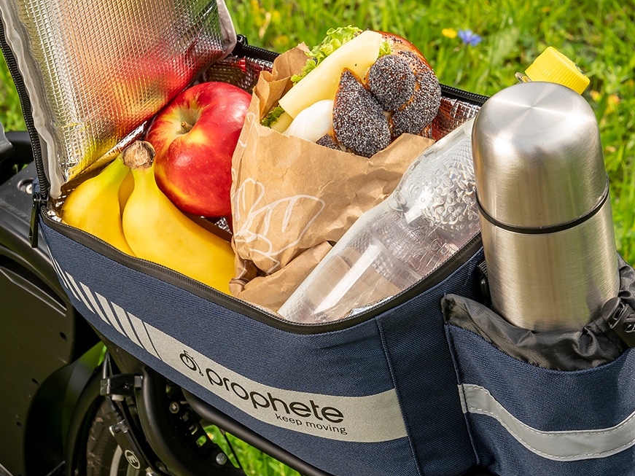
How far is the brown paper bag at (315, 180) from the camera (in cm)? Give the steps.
Edge pixels: (416, 135), (273, 311)
Actual span ≈ 20.9 cm
Span in the image = √((416 - 273)² + (311 - 135)²) = 227 px
Focal length ≈ 1350 px
Distance = focal length × actual span / span in the image = 1350 × 20.9 / 227 = 124.3 cm
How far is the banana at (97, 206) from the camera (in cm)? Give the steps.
Edge pixels: (120, 158), (120, 250)
Actual span ≈ 9.0 cm
Span in the image = 250 - 158 = 92 px
Distance = focal length × actual span / span in the image = 1350 × 9.0 / 92 = 132.1 cm
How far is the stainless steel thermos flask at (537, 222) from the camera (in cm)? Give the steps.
Edge pixels: (530, 82), (560, 331)
Actual span ≈ 17.8 cm
Span in the image = √((560 - 530)² + (331 - 82)²) = 251 px
Distance = focal length × actual span / span in the image = 1350 × 17.8 / 251 = 95.7 cm
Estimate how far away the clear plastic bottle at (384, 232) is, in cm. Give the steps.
Edge pixels: (472, 122), (287, 318)
Actual span ≈ 23.1 cm
Span in the image = √((472 - 287)² + (318 - 122)²) = 270 px
Distance = focal length × actual span / span in the image = 1350 × 23.1 / 270 = 115.5 cm
